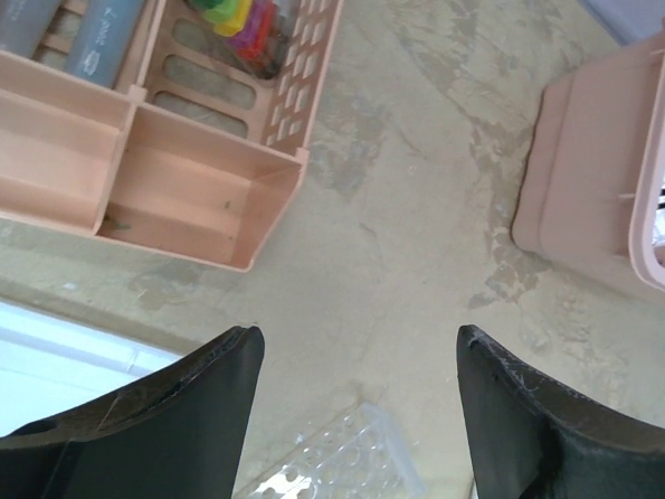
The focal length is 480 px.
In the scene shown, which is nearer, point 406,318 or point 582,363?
point 406,318

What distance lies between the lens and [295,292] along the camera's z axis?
1.140ft

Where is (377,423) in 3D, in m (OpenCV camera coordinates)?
(0.036, 0.139, 0.380)

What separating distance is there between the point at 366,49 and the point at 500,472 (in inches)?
13.20

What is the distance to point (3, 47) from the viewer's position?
10.09 inches

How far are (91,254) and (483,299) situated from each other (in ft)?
1.018

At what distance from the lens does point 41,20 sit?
10.41 inches

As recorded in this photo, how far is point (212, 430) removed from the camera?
0.356 ft

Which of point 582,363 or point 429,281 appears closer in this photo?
point 429,281

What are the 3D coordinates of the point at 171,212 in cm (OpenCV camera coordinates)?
(-9.8, -2.3, 30.8)

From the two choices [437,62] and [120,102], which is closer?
[120,102]

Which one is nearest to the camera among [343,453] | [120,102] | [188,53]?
[120,102]

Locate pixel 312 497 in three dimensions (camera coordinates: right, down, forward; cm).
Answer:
(-1.4, 18.5, 35.7)

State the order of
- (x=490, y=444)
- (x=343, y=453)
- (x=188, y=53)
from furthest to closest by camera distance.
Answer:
(x=343, y=453)
(x=188, y=53)
(x=490, y=444)

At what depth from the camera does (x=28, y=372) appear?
277mm

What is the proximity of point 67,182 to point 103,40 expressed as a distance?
0.080 m

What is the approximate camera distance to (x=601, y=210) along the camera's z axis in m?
0.337

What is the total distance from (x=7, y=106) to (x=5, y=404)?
15.5 centimetres

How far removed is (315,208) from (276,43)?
0.368ft

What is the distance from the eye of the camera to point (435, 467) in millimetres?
409

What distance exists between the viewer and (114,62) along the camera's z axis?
277mm

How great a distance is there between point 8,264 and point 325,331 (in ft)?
0.643

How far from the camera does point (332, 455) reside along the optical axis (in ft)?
1.193
